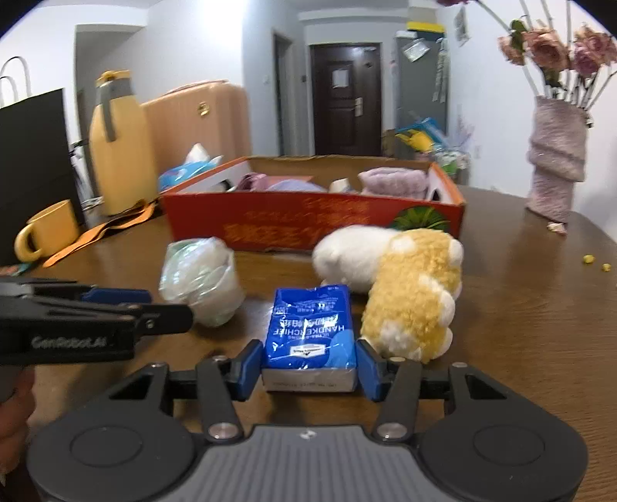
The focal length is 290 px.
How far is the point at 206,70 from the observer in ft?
7.258

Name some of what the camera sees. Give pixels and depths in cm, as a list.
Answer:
- blue tissue pack (311, 334): 14.8 cm
- table (540, 309): 20.1 cm

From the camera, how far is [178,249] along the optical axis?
20.5 cm

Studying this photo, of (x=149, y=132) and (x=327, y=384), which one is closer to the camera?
(x=327, y=384)

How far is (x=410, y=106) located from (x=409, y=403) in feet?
10.067

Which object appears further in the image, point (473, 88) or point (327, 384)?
point (473, 88)

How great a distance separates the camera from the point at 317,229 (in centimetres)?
26.9

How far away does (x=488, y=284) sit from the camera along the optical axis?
240 millimetres

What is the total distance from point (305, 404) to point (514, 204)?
564mm

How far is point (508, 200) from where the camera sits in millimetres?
478

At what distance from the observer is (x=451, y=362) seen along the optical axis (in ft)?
0.554

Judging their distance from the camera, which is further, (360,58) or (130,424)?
(360,58)

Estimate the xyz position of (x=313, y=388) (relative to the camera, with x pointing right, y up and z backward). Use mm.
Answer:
(2, -57, -143)

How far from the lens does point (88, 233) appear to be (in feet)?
1.323

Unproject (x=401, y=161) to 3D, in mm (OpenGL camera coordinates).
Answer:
(142, 182, -405)

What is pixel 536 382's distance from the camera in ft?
0.463

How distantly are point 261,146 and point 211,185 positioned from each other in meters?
2.892

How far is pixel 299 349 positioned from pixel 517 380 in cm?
14.8
